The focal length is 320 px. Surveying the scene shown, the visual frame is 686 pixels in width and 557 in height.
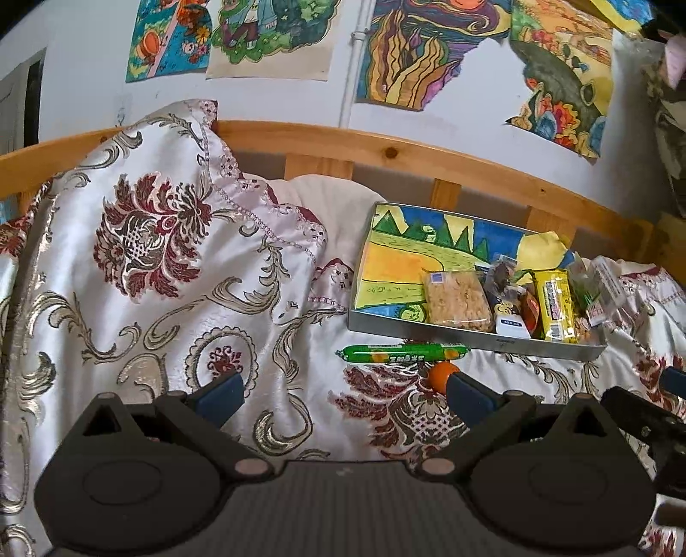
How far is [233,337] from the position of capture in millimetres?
262

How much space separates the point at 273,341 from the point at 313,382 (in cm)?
5.7

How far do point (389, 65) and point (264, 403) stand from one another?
570 millimetres

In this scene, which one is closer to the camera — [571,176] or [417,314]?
[417,314]

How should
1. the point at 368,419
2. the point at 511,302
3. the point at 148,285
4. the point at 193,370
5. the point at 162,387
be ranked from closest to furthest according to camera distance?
the point at 162,387
the point at 193,370
the point at 368,419
the point at 148,285
the point at 511,302

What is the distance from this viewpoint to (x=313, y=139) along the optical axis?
488mm

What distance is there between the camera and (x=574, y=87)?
1.327ft

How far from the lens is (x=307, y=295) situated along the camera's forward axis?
356 millimetres

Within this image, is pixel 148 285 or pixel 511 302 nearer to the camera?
pixel 148 285

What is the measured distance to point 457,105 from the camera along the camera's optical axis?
19.00 inches

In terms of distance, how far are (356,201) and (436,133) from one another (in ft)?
0.695

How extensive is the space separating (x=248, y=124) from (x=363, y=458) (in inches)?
21.14

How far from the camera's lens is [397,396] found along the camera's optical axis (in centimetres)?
27.8

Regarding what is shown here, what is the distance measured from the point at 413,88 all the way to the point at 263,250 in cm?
40.9

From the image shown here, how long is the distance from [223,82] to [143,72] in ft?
0.775

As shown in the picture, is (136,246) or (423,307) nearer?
(136,246)

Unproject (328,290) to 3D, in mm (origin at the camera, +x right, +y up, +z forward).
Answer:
(-21, 9, 399)

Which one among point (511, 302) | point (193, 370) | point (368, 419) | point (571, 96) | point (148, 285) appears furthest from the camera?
point (571, 96)

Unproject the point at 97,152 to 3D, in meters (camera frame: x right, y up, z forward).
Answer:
(-0.292, 0.171, 0.259)

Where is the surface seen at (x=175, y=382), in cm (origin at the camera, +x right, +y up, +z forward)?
(-12.2, -6.1, 19.9)

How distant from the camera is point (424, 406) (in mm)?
270

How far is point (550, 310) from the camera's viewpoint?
33.8 cm

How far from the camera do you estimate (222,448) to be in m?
0.066
